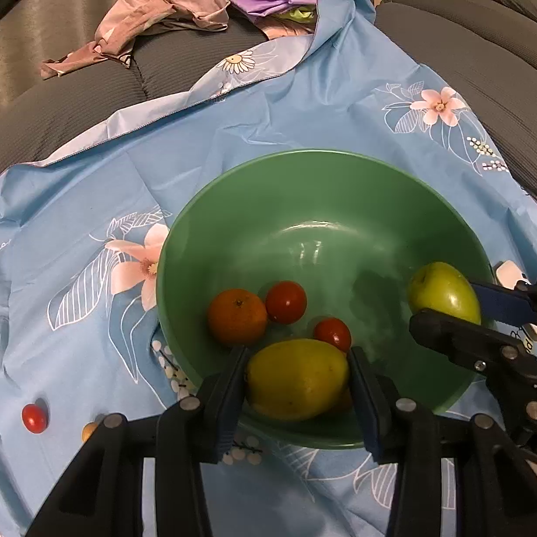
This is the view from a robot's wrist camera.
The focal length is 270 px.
the bowl depth (cm):
23.6
the red tomato located at <287, 301> grasp width (cm):
2.9
range to the red tomato located at <287, 301> (cm):
18.4
the yellow fruit located at <296, 379> depth value (cm):
9.2
